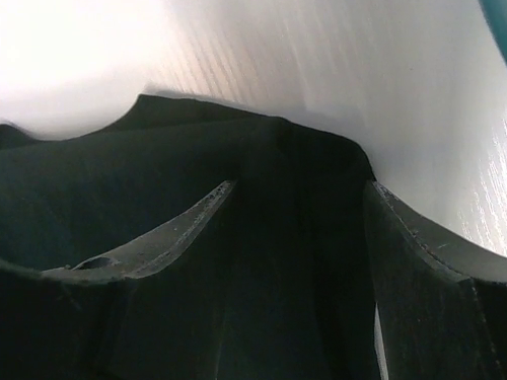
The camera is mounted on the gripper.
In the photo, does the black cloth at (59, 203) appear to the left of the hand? yes
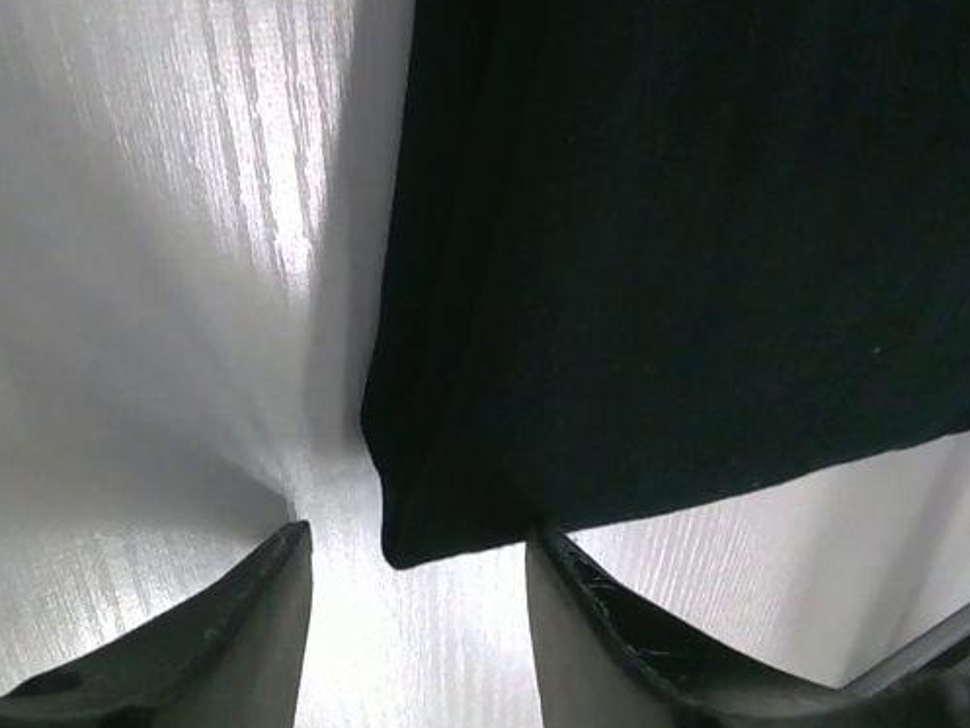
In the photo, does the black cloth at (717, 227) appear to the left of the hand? no
